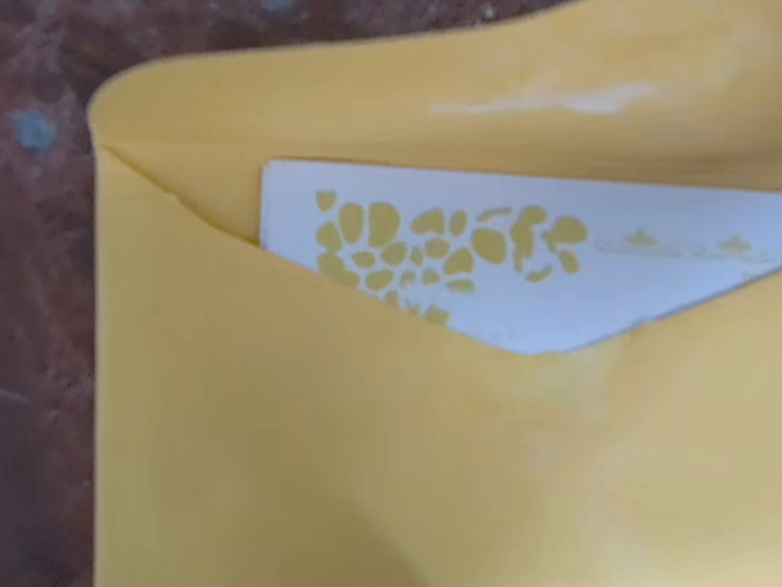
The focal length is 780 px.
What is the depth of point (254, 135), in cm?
9.4
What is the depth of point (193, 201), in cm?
9.5
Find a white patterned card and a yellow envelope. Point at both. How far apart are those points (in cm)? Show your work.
White patterned card: pixel (540, 259), depth ≈ 9.9 cm
Yellow envelope: pixel (506, 549), depth ≈ 10.1 cm
Offset across the image ≈ 3.5 cm
Depth offset = 10.1 - 9.9 = 0.2 cm
Straight-line distance = √(offset across the image² + depth offset²) = √(3.5² + 0.2²) = 3.5 cm
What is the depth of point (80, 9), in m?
0.095
